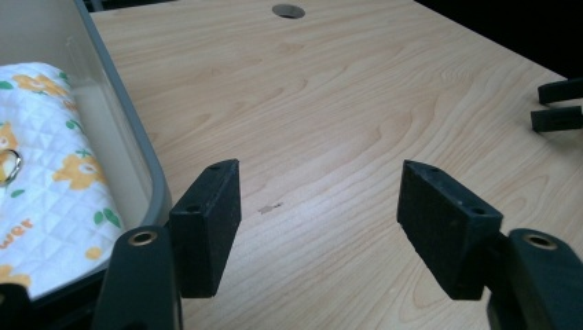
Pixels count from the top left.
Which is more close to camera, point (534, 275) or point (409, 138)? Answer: Point (534, 275).
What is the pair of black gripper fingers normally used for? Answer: Grasping and holding objects
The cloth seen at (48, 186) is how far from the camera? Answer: 17.1 cm.
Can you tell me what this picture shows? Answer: Black gripper fingers reach over a light wood-grain surface, beside a grey-edged bin holding a white quilted cloth with a floral print.
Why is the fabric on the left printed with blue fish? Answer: It isn't printed with blue fish; it has orange-yellow flowers and green leaves on white.
